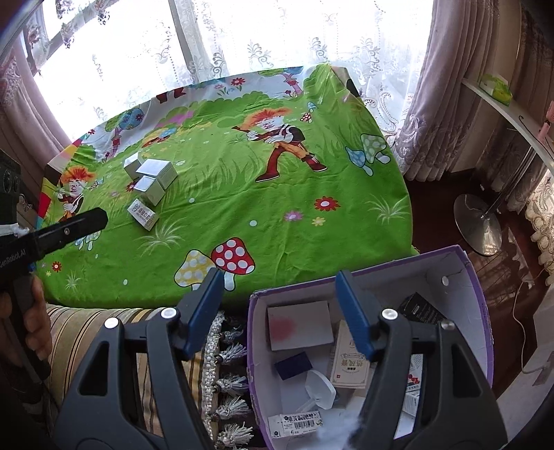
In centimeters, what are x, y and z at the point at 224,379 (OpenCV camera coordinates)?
(-5.9, 17.4, 17.0)

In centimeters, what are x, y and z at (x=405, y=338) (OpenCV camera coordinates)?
(4.4, 4.4, 5.7)

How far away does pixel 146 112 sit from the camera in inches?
21.33

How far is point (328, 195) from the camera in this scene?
12.12 inches

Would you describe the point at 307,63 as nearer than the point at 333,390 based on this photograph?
No

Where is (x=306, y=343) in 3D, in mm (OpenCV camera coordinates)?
(36, 176, 253)

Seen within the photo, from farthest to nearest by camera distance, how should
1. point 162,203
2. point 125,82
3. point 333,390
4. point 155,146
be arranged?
point 125,82 > point 155,146 > point 162,203 > point 333,390

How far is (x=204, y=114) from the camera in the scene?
0.517 m

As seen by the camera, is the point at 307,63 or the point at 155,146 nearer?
the point at 155,146

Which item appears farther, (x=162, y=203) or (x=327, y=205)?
(x=162, y=203)

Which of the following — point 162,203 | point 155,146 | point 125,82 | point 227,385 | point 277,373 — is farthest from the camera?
point 125,82

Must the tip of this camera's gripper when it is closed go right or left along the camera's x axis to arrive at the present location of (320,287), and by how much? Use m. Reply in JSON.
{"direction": "right", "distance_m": 0.047}

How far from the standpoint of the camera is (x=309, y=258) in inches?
10.04

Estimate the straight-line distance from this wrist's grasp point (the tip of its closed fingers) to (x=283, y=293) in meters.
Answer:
0.125

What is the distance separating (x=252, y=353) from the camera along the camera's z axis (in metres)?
0.195

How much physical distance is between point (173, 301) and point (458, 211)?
4.418ft

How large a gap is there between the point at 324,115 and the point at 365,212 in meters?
0.239

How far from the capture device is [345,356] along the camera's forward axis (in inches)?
8.82

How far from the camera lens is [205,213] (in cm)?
31.4

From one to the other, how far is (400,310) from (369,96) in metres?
0.856

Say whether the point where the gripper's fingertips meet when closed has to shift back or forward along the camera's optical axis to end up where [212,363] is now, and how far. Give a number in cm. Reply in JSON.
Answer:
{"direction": "forward", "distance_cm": 4.5}

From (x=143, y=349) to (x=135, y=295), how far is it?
253mm

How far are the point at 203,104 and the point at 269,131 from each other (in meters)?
0.266

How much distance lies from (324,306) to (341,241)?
0.101m

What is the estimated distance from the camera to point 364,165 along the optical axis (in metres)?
0.320

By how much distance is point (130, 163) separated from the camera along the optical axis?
36.7 centimetres

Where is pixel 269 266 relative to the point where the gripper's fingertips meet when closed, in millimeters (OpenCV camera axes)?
(-15, 26, 126)
